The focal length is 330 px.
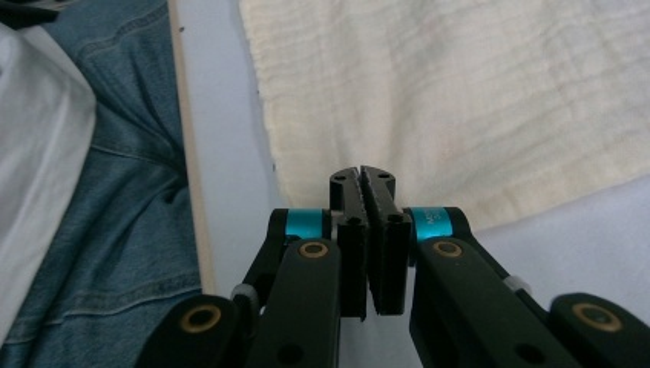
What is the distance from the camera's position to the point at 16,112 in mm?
205

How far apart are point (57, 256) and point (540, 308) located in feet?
0.815

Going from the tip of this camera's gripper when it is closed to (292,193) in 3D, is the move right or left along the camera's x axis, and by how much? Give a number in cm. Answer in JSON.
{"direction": "left", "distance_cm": 2.1}

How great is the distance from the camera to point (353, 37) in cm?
14.9

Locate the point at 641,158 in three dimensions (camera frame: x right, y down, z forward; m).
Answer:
(0.107, -0.008, 0.112)

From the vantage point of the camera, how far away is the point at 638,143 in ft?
0.373

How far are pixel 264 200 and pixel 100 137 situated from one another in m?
0.189

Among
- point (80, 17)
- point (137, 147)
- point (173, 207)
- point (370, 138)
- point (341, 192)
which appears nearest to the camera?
point (341, 192)

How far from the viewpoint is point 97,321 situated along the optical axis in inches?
7.36

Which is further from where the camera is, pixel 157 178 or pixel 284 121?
pixel 157 178

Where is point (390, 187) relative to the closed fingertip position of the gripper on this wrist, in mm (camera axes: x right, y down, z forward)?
(9, -5, -20)

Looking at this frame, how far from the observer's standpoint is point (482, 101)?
0.419ft

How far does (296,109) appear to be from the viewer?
137 millimetres

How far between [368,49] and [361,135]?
44mm

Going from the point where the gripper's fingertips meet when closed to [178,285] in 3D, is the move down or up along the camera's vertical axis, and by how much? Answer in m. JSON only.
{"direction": "down", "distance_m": 0.053}

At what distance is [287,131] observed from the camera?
13.3 centimetres

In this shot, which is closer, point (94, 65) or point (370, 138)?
point (370, 138)

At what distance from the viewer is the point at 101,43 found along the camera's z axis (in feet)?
0.919

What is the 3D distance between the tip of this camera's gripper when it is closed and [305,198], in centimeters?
1.5

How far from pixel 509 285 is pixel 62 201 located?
0.820 ft

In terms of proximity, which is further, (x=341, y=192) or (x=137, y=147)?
(x=137, y=147)

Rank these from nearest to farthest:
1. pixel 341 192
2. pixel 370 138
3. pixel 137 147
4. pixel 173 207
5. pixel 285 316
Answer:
pixel 285 316 < pixel 341 192 < pixel 370 138 < pixel 173 207 < pixel 137 147

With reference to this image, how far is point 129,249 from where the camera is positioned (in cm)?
21.4

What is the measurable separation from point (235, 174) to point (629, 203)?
0.442ft

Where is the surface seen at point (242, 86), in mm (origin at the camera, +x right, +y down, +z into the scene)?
(-36, -42, 146)

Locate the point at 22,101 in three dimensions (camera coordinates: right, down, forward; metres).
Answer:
(-0.191, -0.052, 0.209)

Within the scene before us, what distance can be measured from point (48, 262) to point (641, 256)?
0.280m
